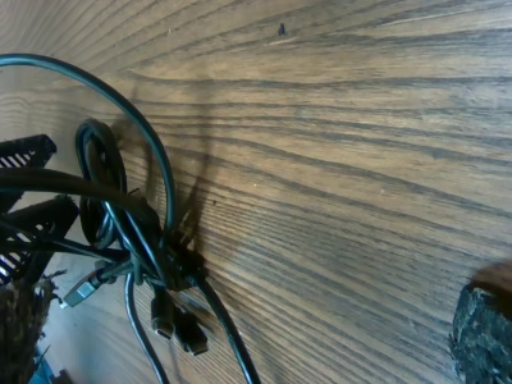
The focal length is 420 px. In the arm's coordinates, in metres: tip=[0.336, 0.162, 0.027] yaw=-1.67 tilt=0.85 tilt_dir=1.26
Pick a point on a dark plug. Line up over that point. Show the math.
Dark plug: at (191, 338)
Where the gripper would land: (355, 248)
Offset right in the image ~ -0.085 m
Offset up in the image ~ -0.082 m
Image right, in the arm's axes = (cos(yaw), sin(yaw)) = (cos(-1.67), sin(-1.67)) = (-0.099, -0.995)
Image up, in the arm's axes = (-sin(yaw), cos(yaw)) = (0.995, -0.099)
Move = offset right * image right + offset up * image up = -0.085 * (-0.099, -0.995) + (-0.082) * (0.995, -0.099) = (-0.073, 0.093) m
New position = tip + move = (0.336, 0.162) + (-0.073, 0.093) = (0.263, 0.255) m
Distance to move = sqrt((-0.073)**2 + 0.093**2) = 0.118 m
Lined up already (within 0.02 m)? 0.118 >= 0.02, so no
